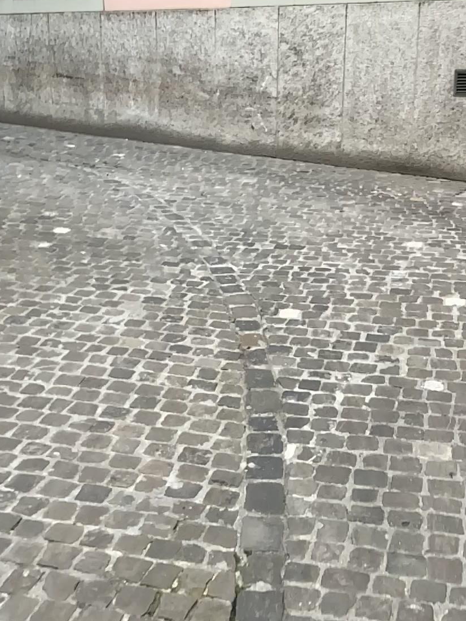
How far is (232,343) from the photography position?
12.3 ft

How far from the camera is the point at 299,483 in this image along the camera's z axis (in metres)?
2.73

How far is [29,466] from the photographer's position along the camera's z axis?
281 centimetres

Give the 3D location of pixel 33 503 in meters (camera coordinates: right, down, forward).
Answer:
(-0.57, 0.56, 2.61)

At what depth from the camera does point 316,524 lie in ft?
8.26

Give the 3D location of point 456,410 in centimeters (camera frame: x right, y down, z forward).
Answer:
(78, 35, 314)

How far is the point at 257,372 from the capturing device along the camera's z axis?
349 cm

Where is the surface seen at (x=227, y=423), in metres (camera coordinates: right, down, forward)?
(-0.02, 0.39, 3.11)

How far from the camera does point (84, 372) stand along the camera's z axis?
11.4 ft

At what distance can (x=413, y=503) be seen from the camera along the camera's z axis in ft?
8.53

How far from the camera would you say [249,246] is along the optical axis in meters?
4.91

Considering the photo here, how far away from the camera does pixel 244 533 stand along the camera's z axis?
8.15 feet
